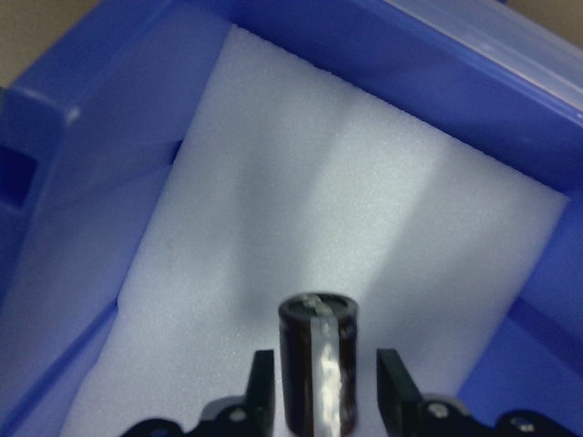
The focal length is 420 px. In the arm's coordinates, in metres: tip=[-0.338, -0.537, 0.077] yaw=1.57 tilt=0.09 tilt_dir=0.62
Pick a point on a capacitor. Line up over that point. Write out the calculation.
Capacitor: at (318, 360)
Where the gripper would land: (325, 373)
Error right in the image ≈ -0.003 m
Error up in the image ≈ 0.008 m
Image right, in the arm's axes = (cos(yaw), sin(yaw)) = (cos(1.57), sin(1.57)) = (0.001, 1.000)
Image up, in the arm's axes = (-sin(yaw), cos(yaw)) = (-1.000, 0.001)
Move = error right · image right + error up · image up = -0.003 · (0.001, 1.000) + 0.008 · (-1.000, 0.001) = (-0.008, -0.003) m
Target = tip + move = (-0.338, -0.537) + (-0.008, -0.003) = (-0.346, -0.540) m
Distance to move = √((-0.008)² + (-0.003)²) = 0.009 m
Already lined up (within 0.02 m)? 0.009 < 0.02, so yes
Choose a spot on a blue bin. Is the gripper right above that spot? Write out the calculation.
Blue bin: at (92, 137)
Where the gripper would land: (325, 373)
Error right in the image ≈ -0.065 m
Error up in the image ≈ 0.089 m
Image right, in the arm's axes = (cos(yaw), sin(yaw)) = (cos(1.57), sin(1.57)) = (0.001, 1.000)
Image up, in the arm's axes = (-sin(yaw), cos(yaw)) = (-1.000, 0.001)
Move = error right · image right + error up · image up = -0.065 · (0.001, 1.000) + 0.089 · (-1.000, 0.001) = (-0.089, -0.065) m
Target = tip + move = (-0.338, -0.537) + (-0.089, -0.065) = (-0.427, -0.602) m
Distance to move = √((-0.089)² + (-0.065)²) = 0.110 m
Lined up (within 0.02 m)? 0.110 ≥ 0.02, so no
